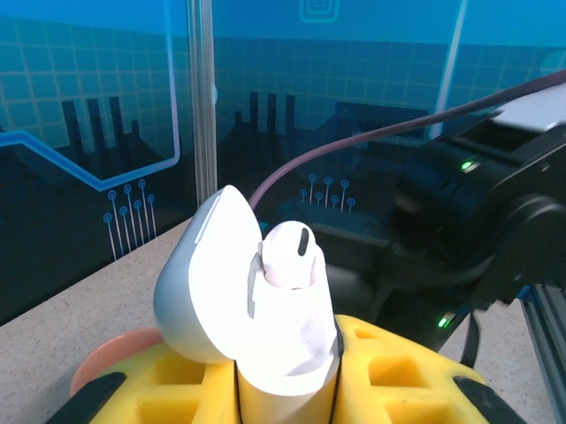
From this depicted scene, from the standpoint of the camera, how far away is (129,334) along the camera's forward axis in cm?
38.2

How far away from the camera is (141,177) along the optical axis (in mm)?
690

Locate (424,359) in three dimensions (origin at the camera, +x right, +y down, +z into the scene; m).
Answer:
(0.028, 0.029, 0.066)

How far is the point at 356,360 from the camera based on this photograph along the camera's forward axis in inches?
2.58

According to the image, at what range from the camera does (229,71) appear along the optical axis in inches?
29.62

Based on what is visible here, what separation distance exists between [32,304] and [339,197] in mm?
588

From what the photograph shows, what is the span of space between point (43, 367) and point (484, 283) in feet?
1.66

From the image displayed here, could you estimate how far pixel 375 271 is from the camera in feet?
0.57

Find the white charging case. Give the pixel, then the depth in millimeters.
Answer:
(221, 300), 66 millimeters

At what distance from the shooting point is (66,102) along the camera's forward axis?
524 mm

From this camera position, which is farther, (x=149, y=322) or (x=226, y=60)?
(x=226, y=60)

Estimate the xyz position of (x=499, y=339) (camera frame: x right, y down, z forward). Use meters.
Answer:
(0.321, 0.190, 0.505)

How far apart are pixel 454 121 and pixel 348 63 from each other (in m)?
0.22

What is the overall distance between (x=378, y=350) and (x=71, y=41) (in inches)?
24.59

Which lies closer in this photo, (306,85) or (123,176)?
(123,176)

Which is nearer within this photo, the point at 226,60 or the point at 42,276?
the point at 42,276

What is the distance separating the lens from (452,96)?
60.1cm

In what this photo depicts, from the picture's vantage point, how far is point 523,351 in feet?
1.60
